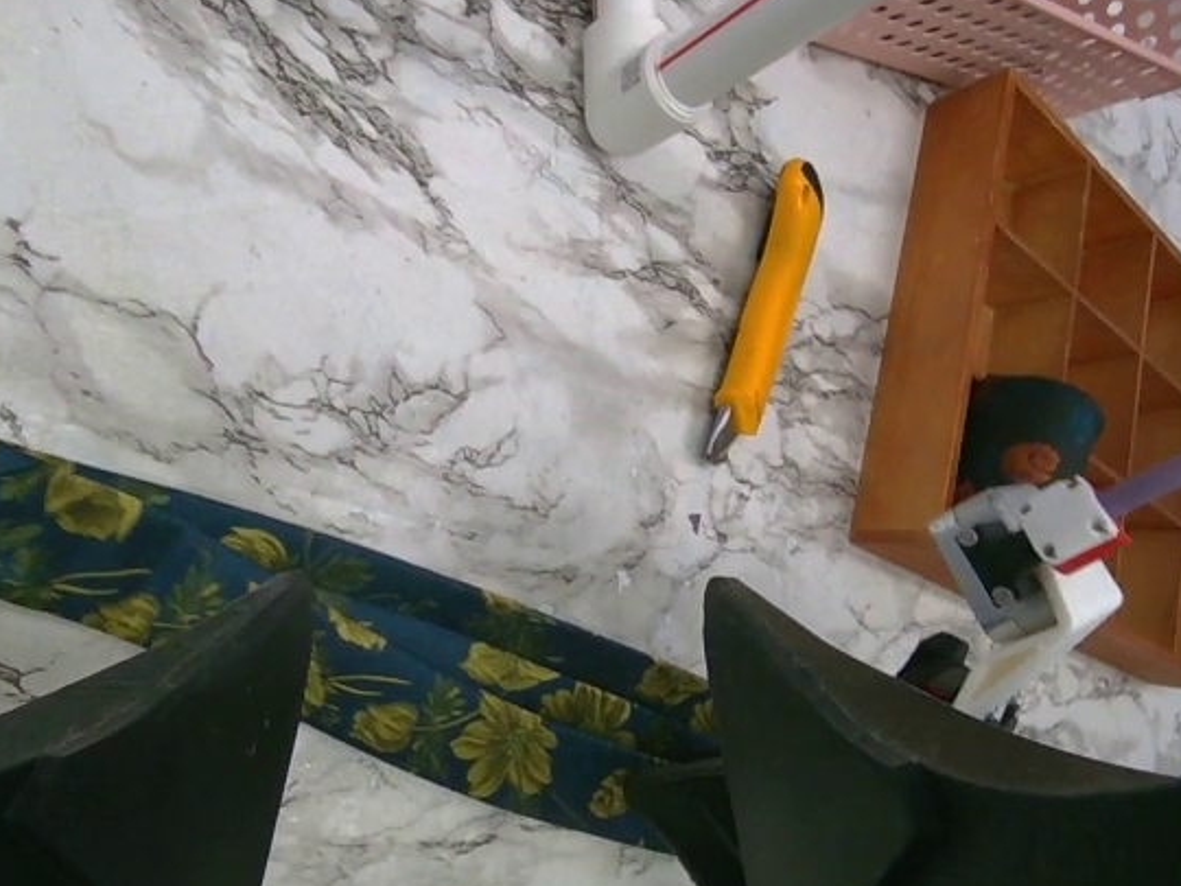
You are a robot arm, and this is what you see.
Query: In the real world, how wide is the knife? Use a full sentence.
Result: The span of the knife from edge to edge is 0.9 inches.
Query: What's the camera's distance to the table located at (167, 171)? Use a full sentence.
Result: The table is at a depth of 10.2 inches.
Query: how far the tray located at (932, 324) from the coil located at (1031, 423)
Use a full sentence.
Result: The straight-line distance between the tray and the coil is 2.9 inches.
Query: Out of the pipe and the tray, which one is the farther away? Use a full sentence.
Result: Measured from the camera, the farther of the pipe and the tray is the tray.
